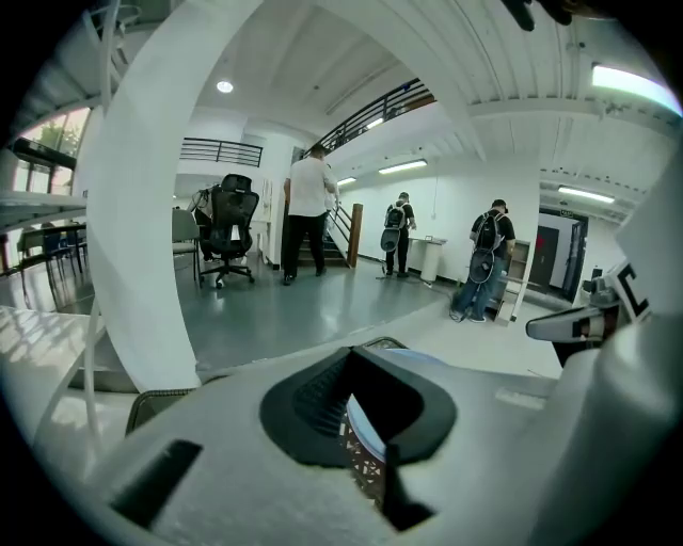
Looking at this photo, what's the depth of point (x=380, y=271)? approx. 10.4 ft
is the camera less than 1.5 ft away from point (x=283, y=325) no
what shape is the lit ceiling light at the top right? It's a long, narrow bar.
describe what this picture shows A fisheye view over pale gripper hardware of a white-walled indoor space with three people standing, a black mesh chair, a staircase and an upper level with black railings.
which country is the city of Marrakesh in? Marrakesh is in Morocco.
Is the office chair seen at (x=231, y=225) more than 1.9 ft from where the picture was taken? yes
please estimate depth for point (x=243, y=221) approx. 5.0 ft
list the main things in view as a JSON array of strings ["people", "backpacks", "black mesh swivel chair", "staircase", "black railings", "ceiling lights", "white arch", "doorway", "gripper parts"]
